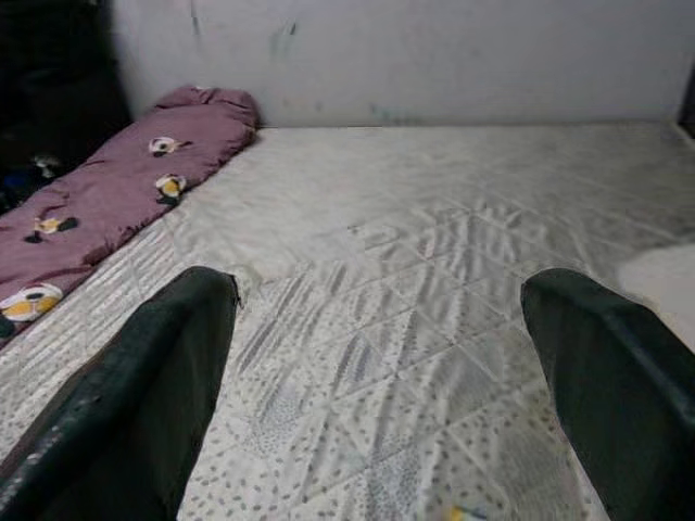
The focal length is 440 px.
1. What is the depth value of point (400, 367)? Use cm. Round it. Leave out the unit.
60
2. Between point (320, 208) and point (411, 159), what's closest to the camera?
point (320, 208)
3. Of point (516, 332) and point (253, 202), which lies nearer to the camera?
point (516, 332)
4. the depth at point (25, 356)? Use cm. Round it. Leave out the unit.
72
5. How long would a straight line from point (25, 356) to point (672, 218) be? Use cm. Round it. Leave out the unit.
114
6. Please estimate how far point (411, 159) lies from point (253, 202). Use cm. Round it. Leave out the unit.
43
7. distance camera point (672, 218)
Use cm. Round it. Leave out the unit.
80
